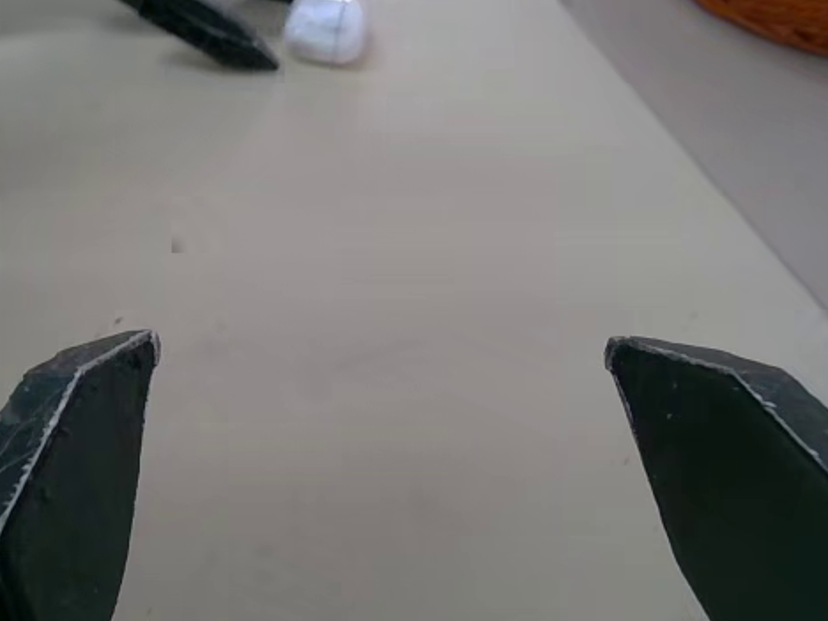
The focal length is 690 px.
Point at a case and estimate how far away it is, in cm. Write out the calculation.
Location: (328, 25)
Edges: (286, 21), (368, 34)
Apparent size = sqrt((368 - 286)^2 + (34 - 21)^2) = 83 px
Real size ≈ 4.4 cm
Depth = focal length * real size / apparent size = 690 * 4.4 / 83 = 36.6 cm
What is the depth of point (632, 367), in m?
0.09
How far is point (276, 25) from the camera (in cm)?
38.8
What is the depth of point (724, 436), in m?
0.08
